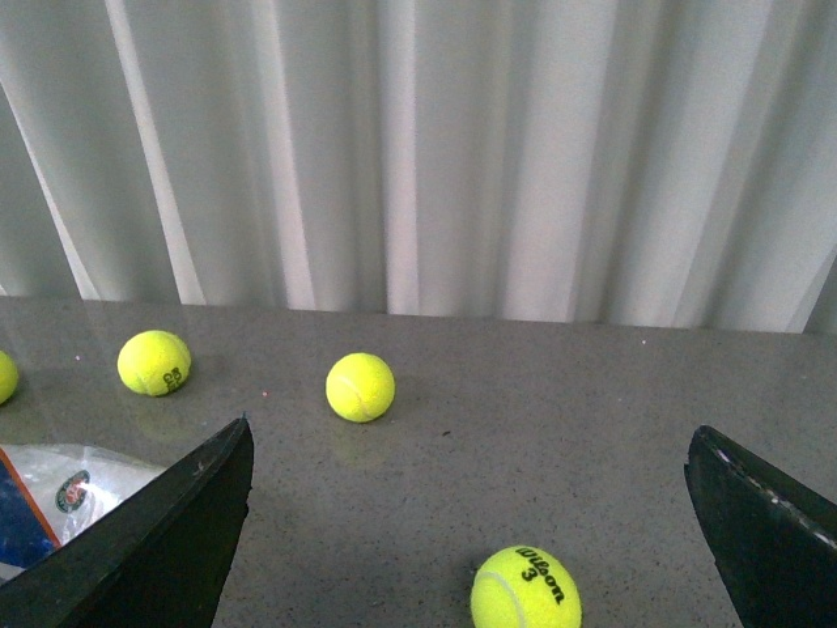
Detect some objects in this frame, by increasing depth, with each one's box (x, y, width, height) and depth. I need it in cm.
- yellow tennis ball: [471, 546, 111, 82], 29.9 cm
- yellow tennis ball: [326, 353, 69, 70], 48.5 cm
- yellow tennis ball: [118, 330, 73, 66], 52.9 cm
- yellow tennis ball: [0, 351, 20, 53], 53.9 cm

